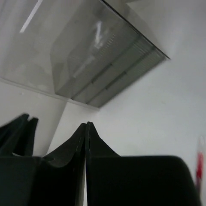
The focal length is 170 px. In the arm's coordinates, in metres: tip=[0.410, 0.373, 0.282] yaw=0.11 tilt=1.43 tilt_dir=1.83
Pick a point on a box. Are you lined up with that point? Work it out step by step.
Box: at (84, 51)
Going straight down, the gripper lands at: (196, 158)
Gap right in the picture ≈ -0.086 m
Gap up in the picture ≈ 0.197 m
Picture right, in the arm's axes = (cos(yaw), sin(yaw)) = (cos(0.11), sin(0.11)) = (0.994, 0.110)
Picture up, in the arm's axes = (-sin(yaw), cos(yaw)) = (-0.110, 0.994)
Move = gap right × picture right + gap up × picture up = -0.086 × (0.994, 0.110) + 0.197 × (-0.110, 0.994) = (-0.107, 0.186) m
Target = tip + move = (0.410, 0.373) + (-0.107, 0.186) = (0.303, 0.559) m
Length of the move = √((-0.107)² + 0.186²) = 0.215 m
Lined up (within 0.02 m)? 0.215 ≥ 0.02, so no
